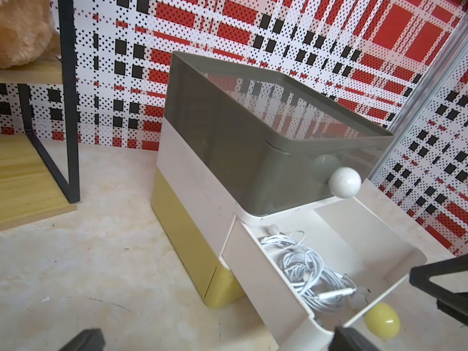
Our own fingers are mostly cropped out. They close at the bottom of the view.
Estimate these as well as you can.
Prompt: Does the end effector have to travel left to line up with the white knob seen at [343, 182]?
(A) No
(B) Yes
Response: A

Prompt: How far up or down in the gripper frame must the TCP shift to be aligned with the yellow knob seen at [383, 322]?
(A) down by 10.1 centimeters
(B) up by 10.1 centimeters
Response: A

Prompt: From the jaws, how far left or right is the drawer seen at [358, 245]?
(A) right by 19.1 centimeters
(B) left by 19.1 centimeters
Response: A

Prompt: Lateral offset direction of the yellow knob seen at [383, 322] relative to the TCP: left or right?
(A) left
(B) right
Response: B

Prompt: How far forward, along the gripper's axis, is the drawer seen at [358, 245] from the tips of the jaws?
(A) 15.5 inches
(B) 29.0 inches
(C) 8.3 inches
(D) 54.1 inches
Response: C

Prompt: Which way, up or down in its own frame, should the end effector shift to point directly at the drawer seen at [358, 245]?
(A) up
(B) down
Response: B

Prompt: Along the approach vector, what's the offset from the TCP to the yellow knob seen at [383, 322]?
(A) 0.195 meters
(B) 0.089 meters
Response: B

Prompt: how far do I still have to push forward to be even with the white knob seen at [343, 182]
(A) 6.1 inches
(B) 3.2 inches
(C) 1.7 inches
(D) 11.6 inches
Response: A

